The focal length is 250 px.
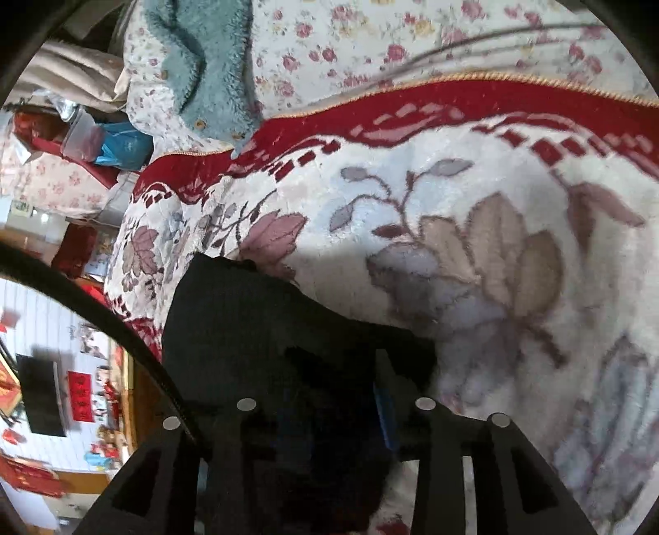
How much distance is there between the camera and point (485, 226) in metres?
0.126

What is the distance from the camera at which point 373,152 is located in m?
0.203

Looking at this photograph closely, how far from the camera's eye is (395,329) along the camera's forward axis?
5.53 inches

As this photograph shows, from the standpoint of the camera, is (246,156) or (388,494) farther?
(246,156)

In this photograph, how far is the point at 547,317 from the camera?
9.6cm

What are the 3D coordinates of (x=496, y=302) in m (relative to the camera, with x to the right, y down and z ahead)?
(0.088, 0.006, 0.115)

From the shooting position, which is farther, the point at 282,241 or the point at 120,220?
the point at 120,220

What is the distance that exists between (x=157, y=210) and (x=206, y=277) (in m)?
0.462

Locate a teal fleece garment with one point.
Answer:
(205,74)

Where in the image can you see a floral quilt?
[370,37]

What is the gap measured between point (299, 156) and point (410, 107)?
0.455ft

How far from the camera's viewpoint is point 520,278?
0.359ft

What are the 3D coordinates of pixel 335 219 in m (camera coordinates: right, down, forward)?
(0.003, -0.059, 0.201)

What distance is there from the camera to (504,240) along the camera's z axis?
119 millimetres

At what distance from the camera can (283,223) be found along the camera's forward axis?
0.235 m

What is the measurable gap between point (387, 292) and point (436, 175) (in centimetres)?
9.0

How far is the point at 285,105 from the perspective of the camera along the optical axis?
32.5cm

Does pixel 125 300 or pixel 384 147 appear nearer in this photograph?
pixel 384 147

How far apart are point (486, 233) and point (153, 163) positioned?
0.790m
